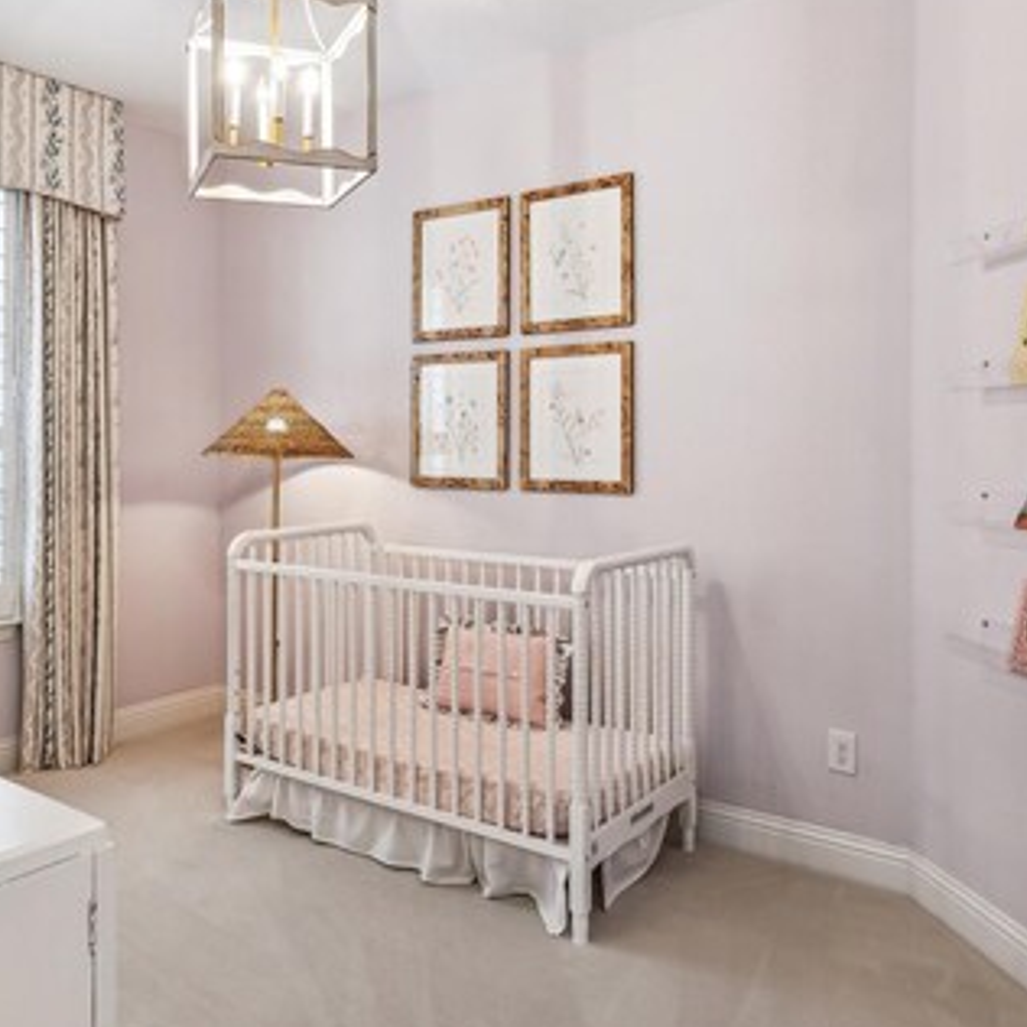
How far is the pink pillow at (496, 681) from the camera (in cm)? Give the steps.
Edge pixels: (431, 675), (565, 676)
Actual size ≈ 39.3 cm
Size in the image = √((565 - 431)² + (676 - 675)²) = 134 px
Focal length ≈ 1020 px
Depth = focal length · actual size / size in the image = 1020 · 39.3 / 134 = 299.1 cm
